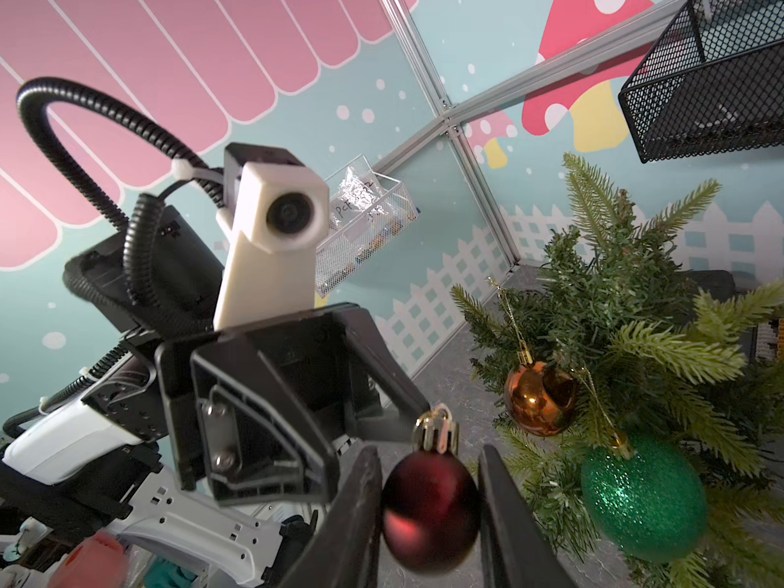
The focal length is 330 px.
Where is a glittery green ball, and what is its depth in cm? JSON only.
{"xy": [644, 493], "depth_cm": 16.3}
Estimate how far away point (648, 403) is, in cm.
20.0
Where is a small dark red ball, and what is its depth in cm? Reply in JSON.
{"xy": [431, 503], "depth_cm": 8.4}
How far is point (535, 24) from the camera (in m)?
0.537
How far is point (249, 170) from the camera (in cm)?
13.5
